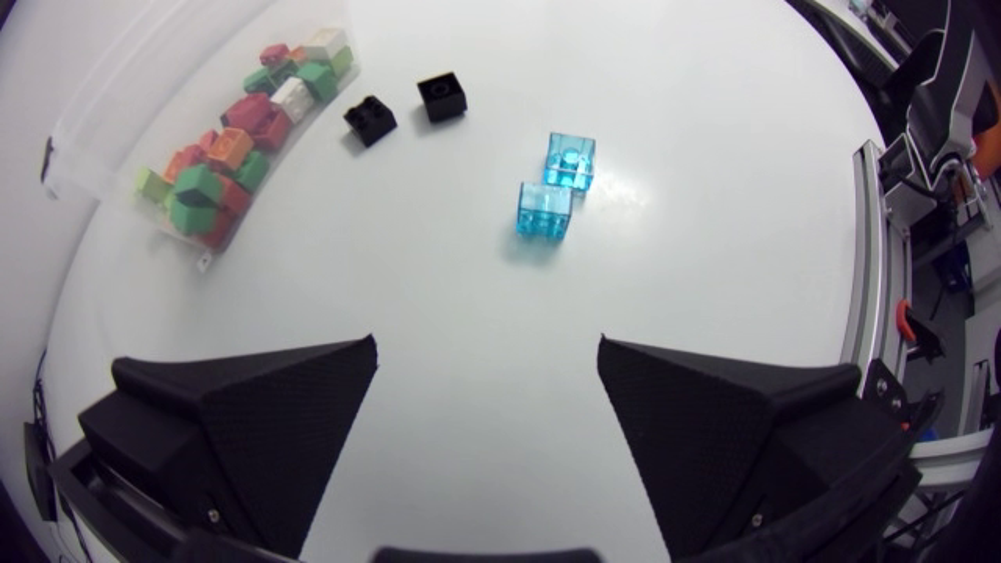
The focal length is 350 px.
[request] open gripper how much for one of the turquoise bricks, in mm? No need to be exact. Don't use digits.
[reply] thirty millimetres
